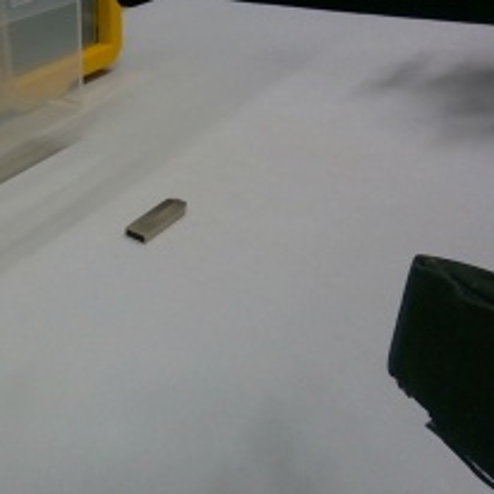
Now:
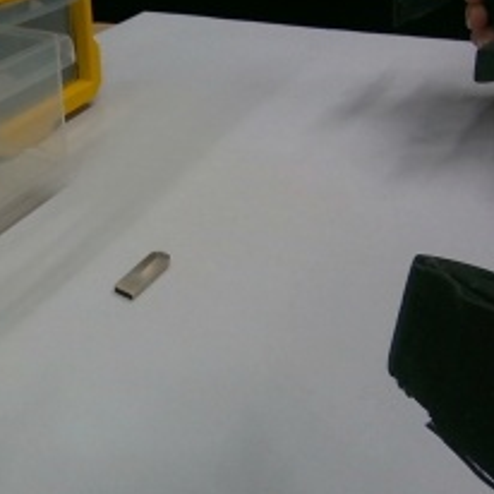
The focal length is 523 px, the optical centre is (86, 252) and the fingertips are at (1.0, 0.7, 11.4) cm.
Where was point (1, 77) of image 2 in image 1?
out of view
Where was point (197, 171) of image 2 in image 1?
[218, 130]
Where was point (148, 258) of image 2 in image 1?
[163, 204]
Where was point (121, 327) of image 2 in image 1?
[130, 271]
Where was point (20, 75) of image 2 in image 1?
out of view
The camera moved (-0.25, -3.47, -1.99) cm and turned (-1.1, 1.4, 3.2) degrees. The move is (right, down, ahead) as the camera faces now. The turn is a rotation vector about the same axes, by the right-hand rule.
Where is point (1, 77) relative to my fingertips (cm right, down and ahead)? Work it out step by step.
Same point in image 1: out of view, so can't triangulate
Depth: about 25.9 cm
Right of the camera = (x - centre x) * depth / focal length = (1 - 86) * 25.9 / 523 = -4.2 cm
Down from the camera = (y - centre y) * depth / focal length = (77 - 252) * 25.9 / 523 = -8.7 cm
From the fingertips = (right, down, depth) - fingertips = (-4.2, -8.7, 25.9) - (1.0, 0.7, 11.4) = (-5.2, -9.4, 14.5) cm
Between the fingers? no
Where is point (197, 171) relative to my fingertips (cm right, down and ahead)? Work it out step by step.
Same point in image 1: (218, 130)
Lens distortion: small
Corrected for the turn = (218, 130) rotated by (1.1, -1.4, -3.2) degrees = (198, 113)
Shift in y = 113 - 171 = -58 px
Pixels from centre = 113 - 252 = -139 px
Depth = (focal length * move down - pixels from centre * move ahead) / shift = (523 * (-3.47) - (-139) * (-1.99)) / (-58) = (-1814.81 - 276.61) / (-58) = -2091.42 / (-58) = 36.1 cm
Right of the camera = (x - centre x) * depth / focal length = (197 - 86) * 36.1 / 523 = 7.7 cm
Down from the camera = (y - centre y) * depth / focal length = (171 - 252) * 36.1 / 523 = -5.6 cm
From the fingertips = (right, down, depth) - fingertips = (7.7, -5.6, 36.1) - (1.0, 0.7, 11.4) = (6.7, -6.3, 24.7) cm
Between the fingers? no
